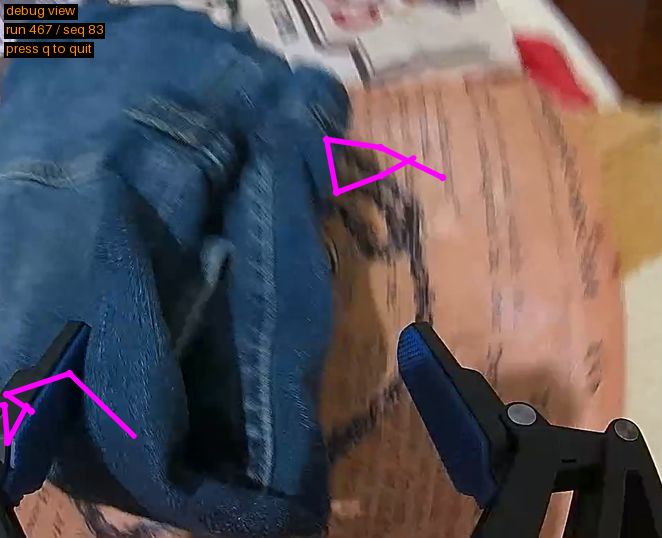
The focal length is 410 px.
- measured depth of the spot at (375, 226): 0.217 m
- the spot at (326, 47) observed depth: 0.247 m
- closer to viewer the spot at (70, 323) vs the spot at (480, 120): the spot at (70, 323)
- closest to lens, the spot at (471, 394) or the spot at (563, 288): the spot at (471, 394)
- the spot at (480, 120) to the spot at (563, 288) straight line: 0.106 m
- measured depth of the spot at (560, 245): 0.190 m
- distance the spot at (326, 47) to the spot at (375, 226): 0.128 m
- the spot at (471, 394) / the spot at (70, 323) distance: 0.103 m
